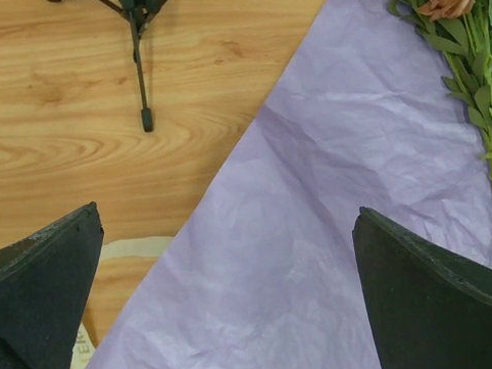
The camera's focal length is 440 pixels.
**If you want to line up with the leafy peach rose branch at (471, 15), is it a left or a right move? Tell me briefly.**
Right!

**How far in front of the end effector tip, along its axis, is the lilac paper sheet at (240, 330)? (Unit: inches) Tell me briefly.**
Something like 0.9 in.

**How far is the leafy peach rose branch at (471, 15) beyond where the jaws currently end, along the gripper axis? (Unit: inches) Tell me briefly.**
The leafy peach rose branch at (471, 15): 10.4 in.

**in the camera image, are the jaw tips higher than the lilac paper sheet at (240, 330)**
Yes.

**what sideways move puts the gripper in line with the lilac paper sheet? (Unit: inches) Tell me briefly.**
Estimate: 0.3 in right.

